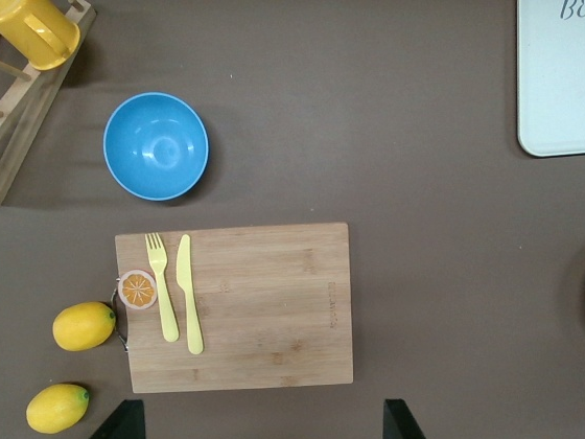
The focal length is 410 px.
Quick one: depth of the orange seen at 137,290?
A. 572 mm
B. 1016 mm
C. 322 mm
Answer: A
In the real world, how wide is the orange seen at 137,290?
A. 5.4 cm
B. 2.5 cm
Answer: A
